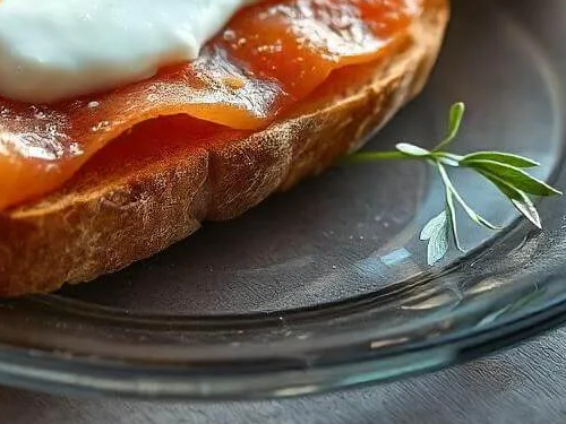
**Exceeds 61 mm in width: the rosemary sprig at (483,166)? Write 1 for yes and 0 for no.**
0

